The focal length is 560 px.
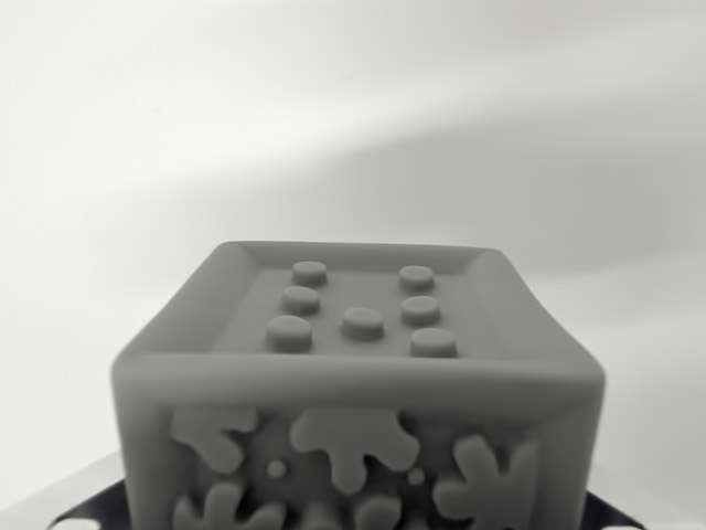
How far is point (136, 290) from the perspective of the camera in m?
0.23

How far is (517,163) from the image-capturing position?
208mm

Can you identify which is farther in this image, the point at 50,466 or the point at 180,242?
the point at 50,466

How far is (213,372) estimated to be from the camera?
68 mm

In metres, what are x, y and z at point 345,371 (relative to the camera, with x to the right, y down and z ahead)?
(-0.002, 0.013, 0.068)

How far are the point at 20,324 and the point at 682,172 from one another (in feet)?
0.87

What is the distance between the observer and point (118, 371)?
0.222ft

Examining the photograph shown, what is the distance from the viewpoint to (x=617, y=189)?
211 millimetres

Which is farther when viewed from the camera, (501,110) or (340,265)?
(501,110)

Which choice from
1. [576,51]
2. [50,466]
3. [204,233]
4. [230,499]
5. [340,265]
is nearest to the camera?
[230,499]

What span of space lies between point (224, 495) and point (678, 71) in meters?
0.21

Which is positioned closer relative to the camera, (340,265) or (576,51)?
(340,265)

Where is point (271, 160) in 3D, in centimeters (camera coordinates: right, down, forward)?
(-3.3, -4.0, 20.9)

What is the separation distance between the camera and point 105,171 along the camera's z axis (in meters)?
0.21

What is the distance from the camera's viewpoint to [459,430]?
0.232 feet

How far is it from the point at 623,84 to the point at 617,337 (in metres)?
0.10

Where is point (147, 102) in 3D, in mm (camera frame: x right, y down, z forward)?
(-77, -60, 204)

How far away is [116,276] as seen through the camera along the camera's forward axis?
0.732 ft

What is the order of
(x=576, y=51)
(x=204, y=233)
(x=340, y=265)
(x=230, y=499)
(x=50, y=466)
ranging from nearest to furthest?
(x=230, y=499) < (x=340, y=265) < (x=576, y=51) < (x=204, y=233) < (x=50, y=466)

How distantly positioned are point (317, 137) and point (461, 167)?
0.180 ft

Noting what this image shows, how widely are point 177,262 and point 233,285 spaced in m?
0.14

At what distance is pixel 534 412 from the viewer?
2.77 inches
